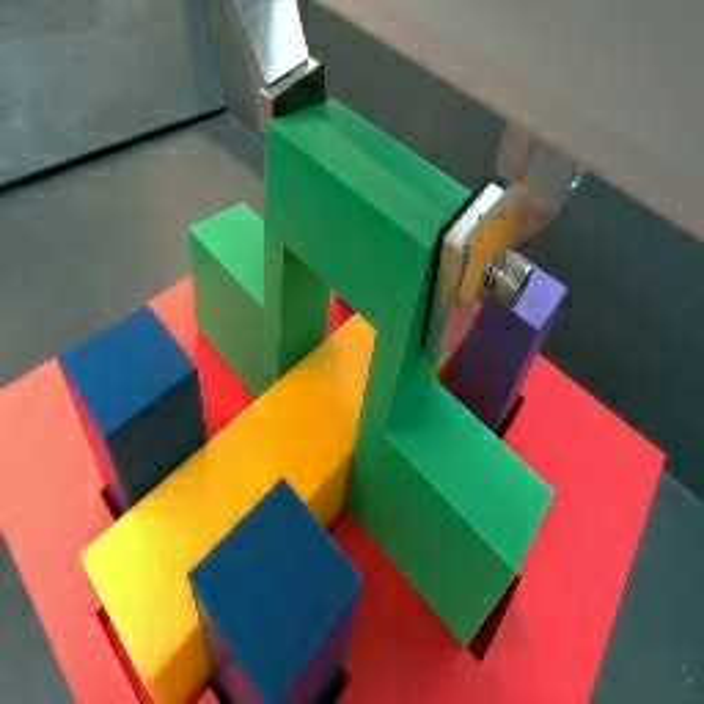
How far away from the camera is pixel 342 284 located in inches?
4.92

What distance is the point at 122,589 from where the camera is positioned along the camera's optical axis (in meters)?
0.121

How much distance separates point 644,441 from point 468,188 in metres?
0.176

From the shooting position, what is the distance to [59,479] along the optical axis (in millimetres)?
165

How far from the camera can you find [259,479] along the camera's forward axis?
145mm

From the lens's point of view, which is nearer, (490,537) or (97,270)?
(490,537)

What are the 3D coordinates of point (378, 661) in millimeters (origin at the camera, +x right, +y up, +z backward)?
(12, -79, -146)

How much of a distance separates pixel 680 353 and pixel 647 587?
0.343ft

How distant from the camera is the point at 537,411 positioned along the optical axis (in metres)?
0.216

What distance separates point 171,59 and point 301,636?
46.0 centimetres

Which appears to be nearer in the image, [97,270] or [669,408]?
[669,408]

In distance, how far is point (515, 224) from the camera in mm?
95

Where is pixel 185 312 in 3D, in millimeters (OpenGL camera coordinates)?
(-83, 15, -223)

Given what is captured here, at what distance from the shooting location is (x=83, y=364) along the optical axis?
127mm

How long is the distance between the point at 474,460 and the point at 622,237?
196 mm

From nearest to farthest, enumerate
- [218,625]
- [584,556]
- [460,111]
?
[218,625], [584,556], [460,111]

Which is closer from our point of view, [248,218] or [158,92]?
[248,218]

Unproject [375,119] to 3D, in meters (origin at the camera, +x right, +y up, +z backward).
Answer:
(0.026, 0.147, -0.360)

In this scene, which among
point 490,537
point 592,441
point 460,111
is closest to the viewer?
point 490,537

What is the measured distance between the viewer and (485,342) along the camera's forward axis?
0.183m

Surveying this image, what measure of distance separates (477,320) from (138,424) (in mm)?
133

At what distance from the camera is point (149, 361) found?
13.1 centimetres

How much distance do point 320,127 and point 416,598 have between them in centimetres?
12.8
